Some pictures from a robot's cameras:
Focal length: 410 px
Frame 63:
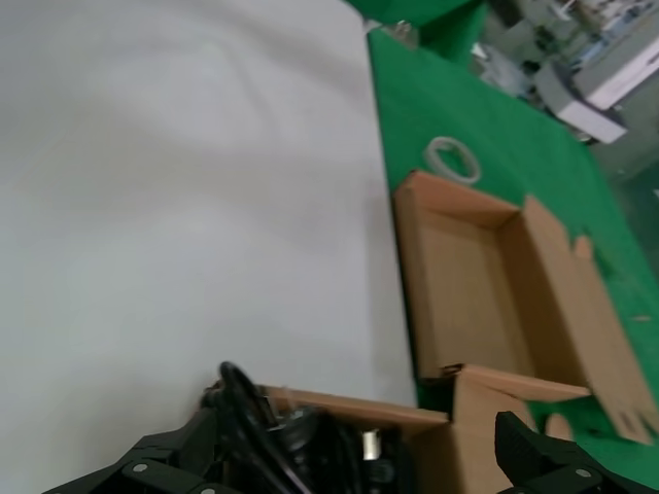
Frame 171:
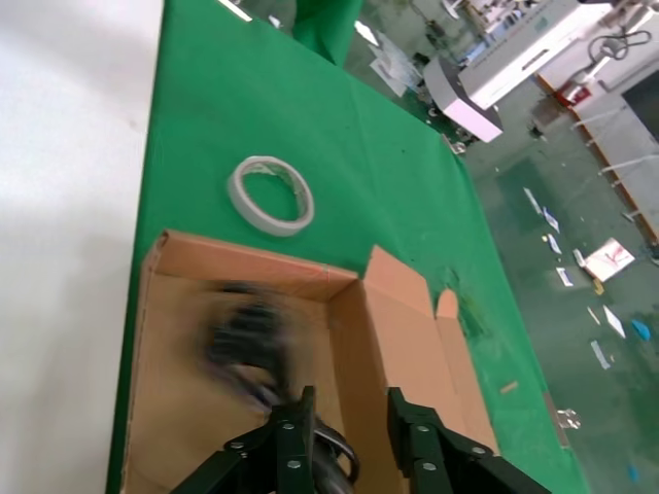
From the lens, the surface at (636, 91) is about 6.07m away.
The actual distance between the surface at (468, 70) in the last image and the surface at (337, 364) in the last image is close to 2.94m.
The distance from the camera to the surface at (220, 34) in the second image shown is 0.50m.
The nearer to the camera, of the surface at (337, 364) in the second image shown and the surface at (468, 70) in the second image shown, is the surface at (337, 364) in the second image shown.
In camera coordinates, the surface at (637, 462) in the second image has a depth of 2.33m.
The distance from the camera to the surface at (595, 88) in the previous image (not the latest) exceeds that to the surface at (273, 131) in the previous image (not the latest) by 2.18m.
